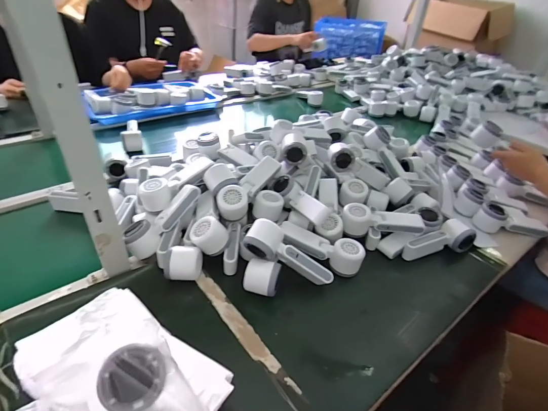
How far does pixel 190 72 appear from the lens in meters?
1.572

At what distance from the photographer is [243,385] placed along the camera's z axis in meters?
0.432

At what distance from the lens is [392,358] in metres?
0.507

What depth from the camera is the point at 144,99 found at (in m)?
1.164

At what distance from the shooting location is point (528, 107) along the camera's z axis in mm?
1264

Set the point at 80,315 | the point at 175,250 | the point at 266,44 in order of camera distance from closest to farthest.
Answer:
the point at 80,315 < the point at 175,250 < the point at 266,44

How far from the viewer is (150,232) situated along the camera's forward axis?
610mm

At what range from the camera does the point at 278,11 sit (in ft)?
6.293

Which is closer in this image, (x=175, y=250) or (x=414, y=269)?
(x=175, y=250)

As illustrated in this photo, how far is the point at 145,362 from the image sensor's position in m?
0.295

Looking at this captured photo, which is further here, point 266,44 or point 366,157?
point 266,44

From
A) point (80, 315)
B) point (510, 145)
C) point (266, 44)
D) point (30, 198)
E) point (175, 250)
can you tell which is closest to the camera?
point (80, 315)

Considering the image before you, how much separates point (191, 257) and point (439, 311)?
448 mm

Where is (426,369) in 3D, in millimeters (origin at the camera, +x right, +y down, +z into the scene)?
(609, 655, 1299)

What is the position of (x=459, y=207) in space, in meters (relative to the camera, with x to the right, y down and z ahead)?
(0.469, 0.004, 0.824)

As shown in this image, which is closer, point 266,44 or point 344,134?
point 344,134

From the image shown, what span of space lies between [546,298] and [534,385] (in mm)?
230

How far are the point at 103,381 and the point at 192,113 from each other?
110.8 cm

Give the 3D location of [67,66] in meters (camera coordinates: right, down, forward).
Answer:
(-0.240, -0.162, 0.378)

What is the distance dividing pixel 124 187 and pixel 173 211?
7.39 inches

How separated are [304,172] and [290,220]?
172mm

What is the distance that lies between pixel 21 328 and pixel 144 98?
89.3 cm

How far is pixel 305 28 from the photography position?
2.040 m
